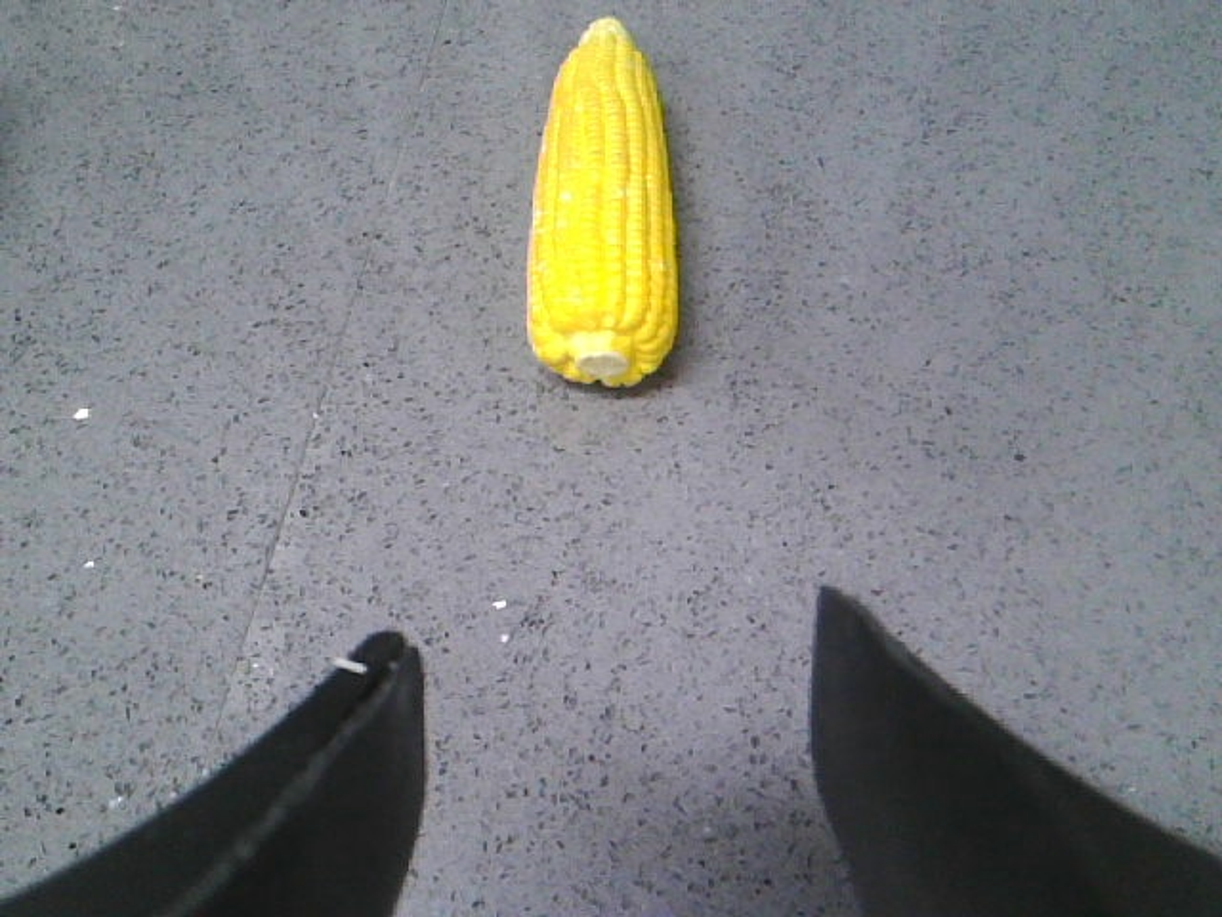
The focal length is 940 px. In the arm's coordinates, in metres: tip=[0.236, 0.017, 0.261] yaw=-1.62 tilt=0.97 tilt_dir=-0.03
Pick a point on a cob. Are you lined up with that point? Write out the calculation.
Cob: at (600, 266)
Going straight down, the gripper lands at: (645, 906)
Offset right in the picture ≈ -0.008 m
Offset up in the picture ≈ 0.178 m
Picture right, in the arm's axes = (cos(yaw), sin(yaw)) = (cos(-1.62), sin(-1.62)) = (-0.049, -0.999)
Picture up, in the arm's axes = (-sin(yaw), cos(yaw)) = (0.999, -0.049)
Move = offset right × picture right + offset up × picture up = -0.008 × (-0.049, -0.999) + 0.178 × (0.999, -0.049) = (0.178, -0.001) m
Target = tip + move = (0.236, 0.017) + (0.178, -0.001) = (0.414, 0.016) m
Length of the move = √(0.178² + (-0.001)²) = 0.178 m
Lined up (within 0.02 m)? 0.178 ≥ 0.02, so no
